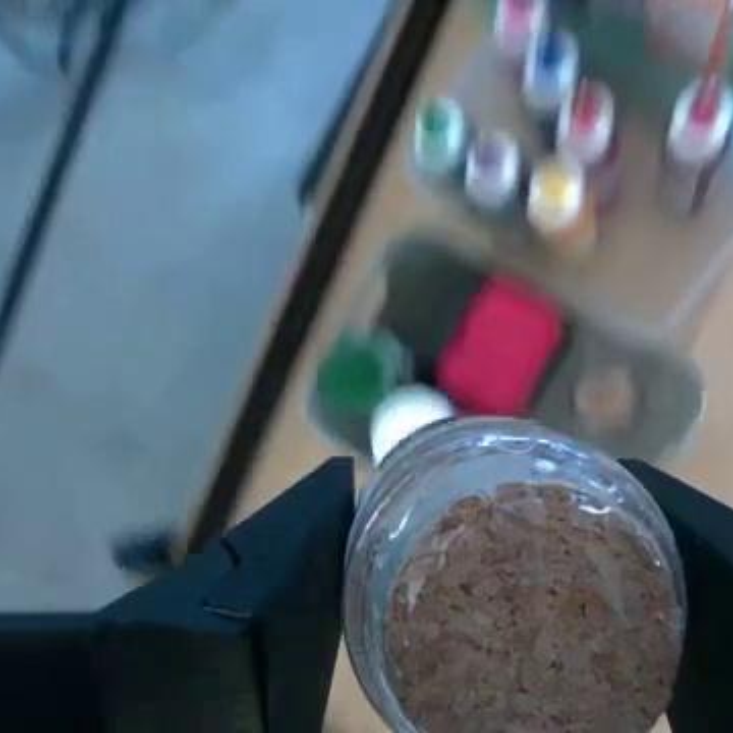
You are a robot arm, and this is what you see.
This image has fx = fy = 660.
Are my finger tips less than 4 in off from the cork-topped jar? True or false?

True

